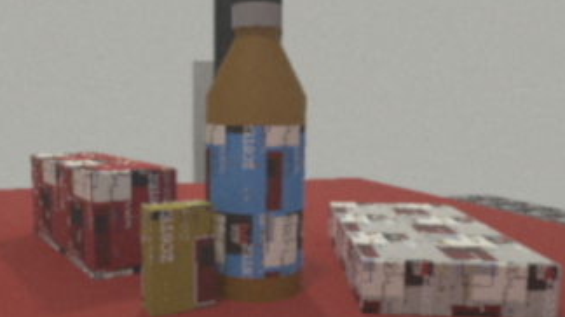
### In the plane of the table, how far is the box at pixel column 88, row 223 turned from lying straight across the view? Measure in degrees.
Approx. 51°

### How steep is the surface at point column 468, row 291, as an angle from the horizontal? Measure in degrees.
Approx. 90°

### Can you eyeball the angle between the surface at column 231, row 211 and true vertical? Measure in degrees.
Approx. 0°

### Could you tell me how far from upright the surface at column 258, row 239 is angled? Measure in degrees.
Approx. 0°

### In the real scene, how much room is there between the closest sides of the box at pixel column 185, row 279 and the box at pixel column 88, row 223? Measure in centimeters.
Approx. 5.9 cm

